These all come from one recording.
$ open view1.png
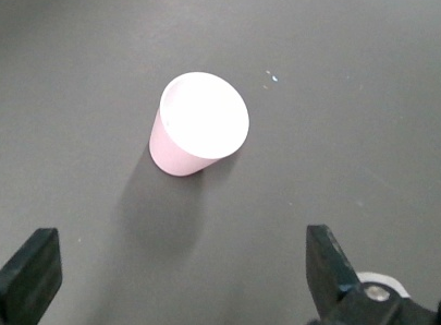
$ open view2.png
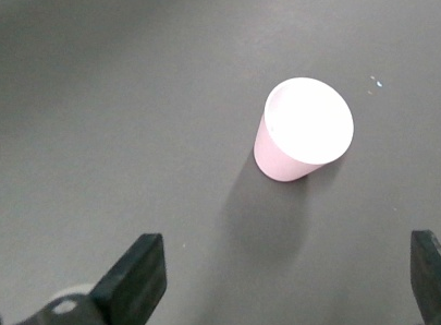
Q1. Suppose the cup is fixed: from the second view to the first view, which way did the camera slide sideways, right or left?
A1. Right

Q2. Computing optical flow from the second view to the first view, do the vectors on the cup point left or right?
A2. Left

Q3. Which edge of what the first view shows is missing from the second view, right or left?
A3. Right

